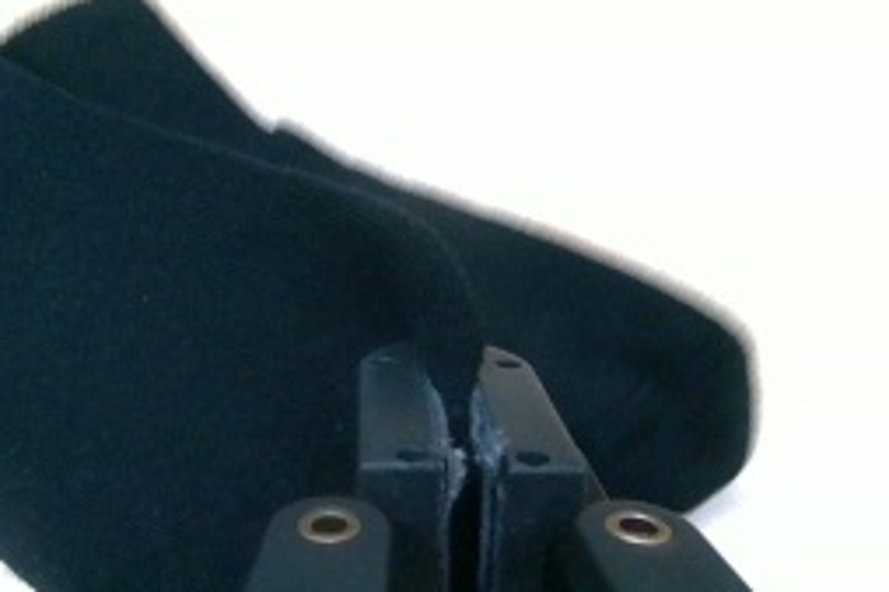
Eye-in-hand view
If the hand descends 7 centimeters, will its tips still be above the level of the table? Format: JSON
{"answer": true}
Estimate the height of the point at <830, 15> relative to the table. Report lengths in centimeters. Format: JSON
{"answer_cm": 0.0}
